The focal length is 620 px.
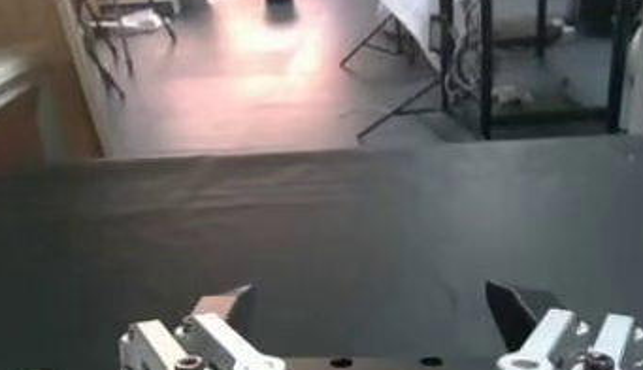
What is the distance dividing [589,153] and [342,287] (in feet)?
0.95

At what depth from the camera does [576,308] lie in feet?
1.33

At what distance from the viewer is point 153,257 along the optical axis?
51.5 centimetres

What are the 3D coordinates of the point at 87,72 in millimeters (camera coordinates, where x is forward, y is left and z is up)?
(1155, 433, 209)

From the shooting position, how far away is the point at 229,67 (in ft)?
12.28

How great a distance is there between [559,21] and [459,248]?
11.793ft

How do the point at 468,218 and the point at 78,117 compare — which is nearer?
the point at 468,218

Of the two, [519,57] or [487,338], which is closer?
[487,338]

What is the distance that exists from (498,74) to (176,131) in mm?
1607

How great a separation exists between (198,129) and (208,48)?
1.38 metres

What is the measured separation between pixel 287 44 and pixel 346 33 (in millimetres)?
406

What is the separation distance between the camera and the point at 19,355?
430 mm

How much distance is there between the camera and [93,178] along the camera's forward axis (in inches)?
25.69

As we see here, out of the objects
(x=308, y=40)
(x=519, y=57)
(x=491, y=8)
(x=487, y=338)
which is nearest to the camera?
(x=487, y=338)

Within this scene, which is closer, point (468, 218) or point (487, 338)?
point (487, 338)

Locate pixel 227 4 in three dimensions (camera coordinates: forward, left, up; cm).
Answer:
(528.4, 80.5, 154.7)

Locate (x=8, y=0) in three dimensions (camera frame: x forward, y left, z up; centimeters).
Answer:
(141.3, 71.3, 42.0)

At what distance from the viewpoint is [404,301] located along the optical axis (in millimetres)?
433

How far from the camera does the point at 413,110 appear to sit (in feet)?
9.10

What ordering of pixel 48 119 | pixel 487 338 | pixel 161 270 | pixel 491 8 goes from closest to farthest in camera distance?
pixel 487 338 < pixel 161 270 < pixel 48 119 < pixel 491 8

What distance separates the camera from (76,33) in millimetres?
1127

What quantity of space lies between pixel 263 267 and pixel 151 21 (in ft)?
15.65

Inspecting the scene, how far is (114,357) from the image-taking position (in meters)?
0.42
